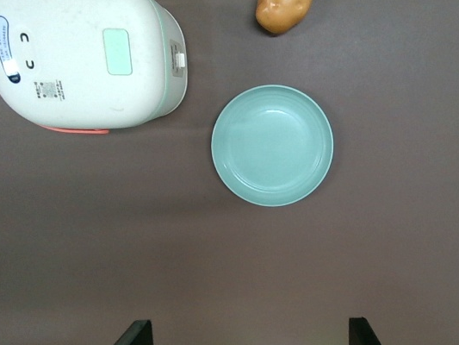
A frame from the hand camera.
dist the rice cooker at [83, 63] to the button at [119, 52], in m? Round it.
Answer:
0.04m
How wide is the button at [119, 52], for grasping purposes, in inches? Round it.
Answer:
1in
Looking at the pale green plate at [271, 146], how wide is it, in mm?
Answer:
199mm
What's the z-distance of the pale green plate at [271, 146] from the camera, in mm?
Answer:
555mm
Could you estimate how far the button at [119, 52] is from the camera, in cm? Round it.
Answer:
34cm
